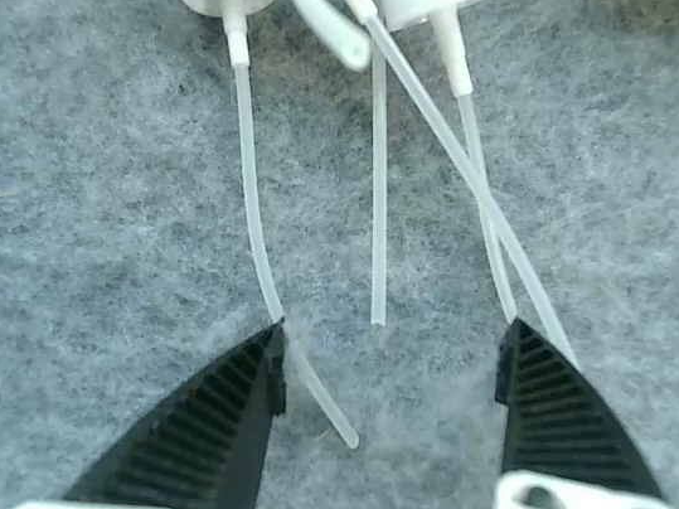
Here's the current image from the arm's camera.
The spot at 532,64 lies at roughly 13.8 cm from the camera.
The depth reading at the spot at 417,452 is 13.2 cm.
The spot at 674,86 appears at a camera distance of 13.9 cm.
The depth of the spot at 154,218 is 13.3 cm.
